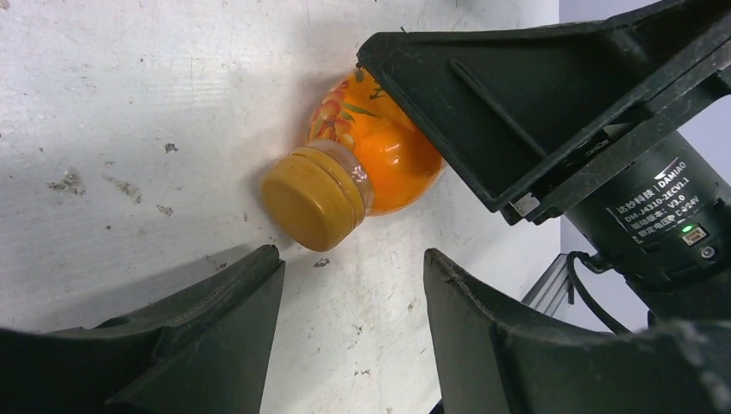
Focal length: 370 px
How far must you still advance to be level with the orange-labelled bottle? Around 2.4 centimeters.
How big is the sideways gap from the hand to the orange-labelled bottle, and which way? 0.5 centimeters to the right.
